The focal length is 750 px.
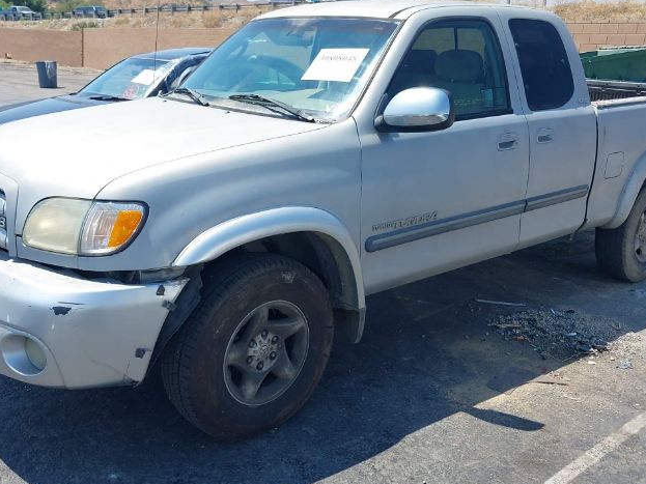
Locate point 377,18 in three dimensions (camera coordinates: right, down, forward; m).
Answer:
(0.31, -1.26, 4.21)

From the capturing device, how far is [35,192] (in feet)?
10.4

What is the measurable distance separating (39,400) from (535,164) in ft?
10.5

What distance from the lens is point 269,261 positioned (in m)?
3.46

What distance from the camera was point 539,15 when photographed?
5.03m

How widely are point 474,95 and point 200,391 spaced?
94.2 inches

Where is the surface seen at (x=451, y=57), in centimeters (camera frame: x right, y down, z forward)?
(75, -108, 440)

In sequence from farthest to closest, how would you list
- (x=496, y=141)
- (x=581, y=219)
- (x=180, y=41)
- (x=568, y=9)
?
(x=180, y=41) > (x=568, y=9) > (x=581, y=219) > (x=496, y=141)

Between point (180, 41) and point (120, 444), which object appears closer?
point (120, 444)

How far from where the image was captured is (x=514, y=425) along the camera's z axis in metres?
3.88

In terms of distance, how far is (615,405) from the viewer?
13.5 feet

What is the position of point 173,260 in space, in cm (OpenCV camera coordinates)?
(-62, 8, 307)

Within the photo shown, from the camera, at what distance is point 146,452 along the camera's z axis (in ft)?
11.4

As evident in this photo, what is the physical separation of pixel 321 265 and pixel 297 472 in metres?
1.01

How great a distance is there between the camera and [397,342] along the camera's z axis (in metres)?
4.85

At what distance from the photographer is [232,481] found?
3.29 m

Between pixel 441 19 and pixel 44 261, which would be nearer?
pixel 44 261

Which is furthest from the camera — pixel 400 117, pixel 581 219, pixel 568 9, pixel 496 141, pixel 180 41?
pixel 180 41

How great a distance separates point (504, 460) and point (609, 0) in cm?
2848

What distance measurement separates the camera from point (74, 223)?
3042mm

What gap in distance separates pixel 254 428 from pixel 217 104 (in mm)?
1806

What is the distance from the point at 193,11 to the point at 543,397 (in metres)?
42.4
